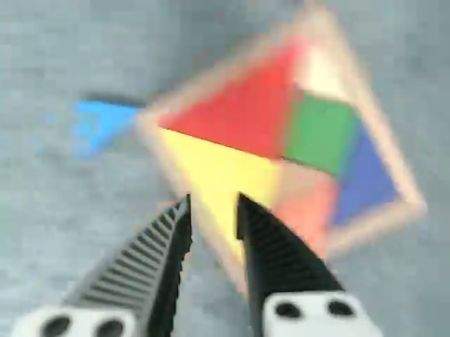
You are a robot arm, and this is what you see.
Q: The green square wider than 20 mm? True or false?
A: True.
Q: Looking at the picture, is the yellow triangle seen at (218,171) down or up from the red triangle seen at (242,117)? Just say which.
A: Down.
Q: Using the yellow triangle seen at (218,171) as the anchor, say whether the green square is right or left of it in the image.
A: Right.
Q: If the robot picked up the dark blue triangle seen at (368,186) and carried it over to the green square, would it move up or down in the image?
A: Up.
Q: To bring the red triangle seen at (242,117) to the green square, should the robot move it toward the left or the right side of the image?
A: Right.
